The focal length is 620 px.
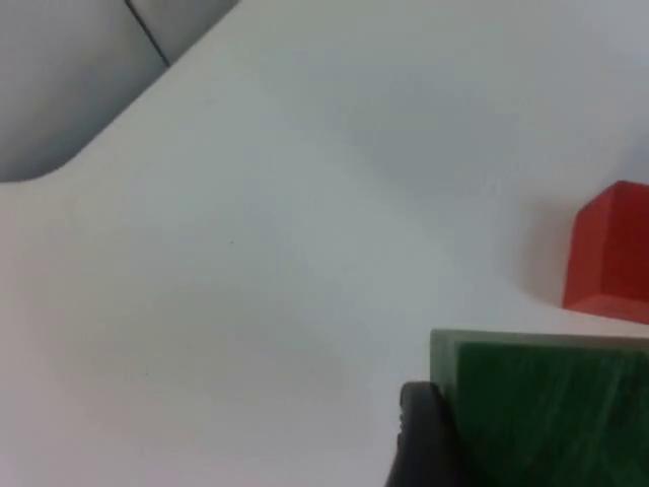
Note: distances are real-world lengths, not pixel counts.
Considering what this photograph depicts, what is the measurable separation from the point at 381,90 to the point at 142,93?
0.429 ft

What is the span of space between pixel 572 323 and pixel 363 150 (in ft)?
0.435

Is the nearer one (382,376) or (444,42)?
(382,376)

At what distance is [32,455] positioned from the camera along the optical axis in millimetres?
305

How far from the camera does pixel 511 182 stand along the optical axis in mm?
313

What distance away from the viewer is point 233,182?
1.064 feet

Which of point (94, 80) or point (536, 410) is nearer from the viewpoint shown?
point (536, 410)

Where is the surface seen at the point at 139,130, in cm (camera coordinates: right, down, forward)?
(-10.1, -6.6, 33.4)

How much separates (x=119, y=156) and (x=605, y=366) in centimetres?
28.9

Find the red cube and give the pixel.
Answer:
(613,254)

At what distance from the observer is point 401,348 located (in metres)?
0.301

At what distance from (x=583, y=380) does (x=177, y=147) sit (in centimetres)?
27.2

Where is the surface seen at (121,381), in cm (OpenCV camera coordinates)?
(-10.2, 6.3, 30.8)

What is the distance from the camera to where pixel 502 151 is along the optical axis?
31.6 cm

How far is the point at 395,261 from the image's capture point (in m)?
0.309

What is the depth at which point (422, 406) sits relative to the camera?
0.103m

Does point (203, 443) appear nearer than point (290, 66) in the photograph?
Yes

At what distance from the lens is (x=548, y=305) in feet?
0.983
